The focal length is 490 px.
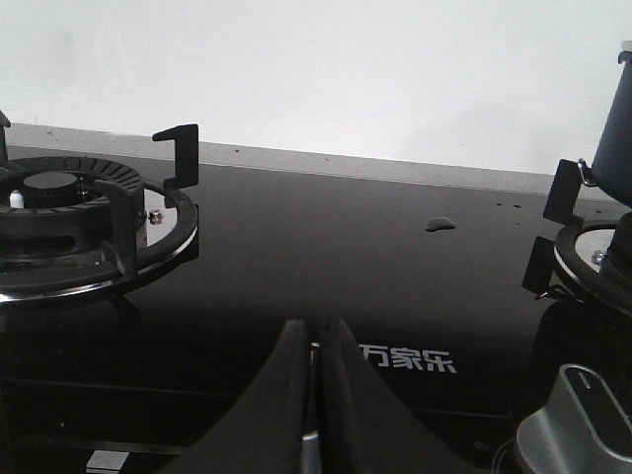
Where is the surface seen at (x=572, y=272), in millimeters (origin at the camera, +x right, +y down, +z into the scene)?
(169, 36, 325)

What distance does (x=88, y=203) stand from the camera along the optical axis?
0.286 meters

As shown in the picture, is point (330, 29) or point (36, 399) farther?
point (330, 29)

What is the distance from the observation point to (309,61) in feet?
1.705

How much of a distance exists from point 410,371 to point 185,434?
10.3 cm

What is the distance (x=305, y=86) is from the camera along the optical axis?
1.736ft

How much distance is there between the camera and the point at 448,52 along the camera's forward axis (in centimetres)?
51.8

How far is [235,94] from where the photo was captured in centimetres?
53.1

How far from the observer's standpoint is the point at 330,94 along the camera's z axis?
1.748 ft

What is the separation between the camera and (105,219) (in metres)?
0.285

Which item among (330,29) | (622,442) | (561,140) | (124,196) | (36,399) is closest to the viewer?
(622,442)

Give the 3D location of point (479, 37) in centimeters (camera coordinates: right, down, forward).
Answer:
(17.0, -18.8, 51.3)

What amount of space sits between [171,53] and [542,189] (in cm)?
41.6

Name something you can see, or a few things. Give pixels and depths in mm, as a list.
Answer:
- silver knob [573, 426]: 163 mm

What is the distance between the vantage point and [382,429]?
0.071 meters

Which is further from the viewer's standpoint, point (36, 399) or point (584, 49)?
point (584, 49)

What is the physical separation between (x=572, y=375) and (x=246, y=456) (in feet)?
0.488

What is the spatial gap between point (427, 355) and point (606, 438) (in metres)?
0.097
